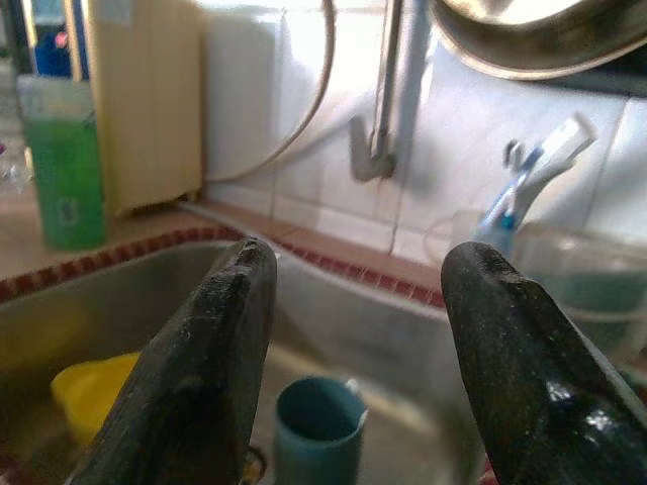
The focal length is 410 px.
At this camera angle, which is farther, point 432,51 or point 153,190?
point 153,190

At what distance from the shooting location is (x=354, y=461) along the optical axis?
1.116ft

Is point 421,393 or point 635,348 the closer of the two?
point 635,348

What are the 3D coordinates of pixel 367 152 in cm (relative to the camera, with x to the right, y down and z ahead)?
(4.6, -8.9, 42.4)

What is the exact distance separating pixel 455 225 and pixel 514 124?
117 mm

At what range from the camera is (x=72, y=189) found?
0.409 meters

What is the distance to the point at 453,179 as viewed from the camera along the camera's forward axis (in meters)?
0.454

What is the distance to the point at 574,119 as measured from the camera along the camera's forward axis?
1.051ft

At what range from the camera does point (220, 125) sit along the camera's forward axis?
60.0 cm

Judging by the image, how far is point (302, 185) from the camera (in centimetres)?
55.6

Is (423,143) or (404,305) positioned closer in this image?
(404,305)

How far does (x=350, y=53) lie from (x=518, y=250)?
0.293 meters

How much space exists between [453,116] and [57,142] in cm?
40.2

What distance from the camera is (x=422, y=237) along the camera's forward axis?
0.489 meters

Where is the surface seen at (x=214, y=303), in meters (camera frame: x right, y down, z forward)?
(-0.018, 0.011, 0.068)

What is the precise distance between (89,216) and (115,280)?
2.86 inches

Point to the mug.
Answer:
[314,428]

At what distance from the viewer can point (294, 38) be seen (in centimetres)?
51.2
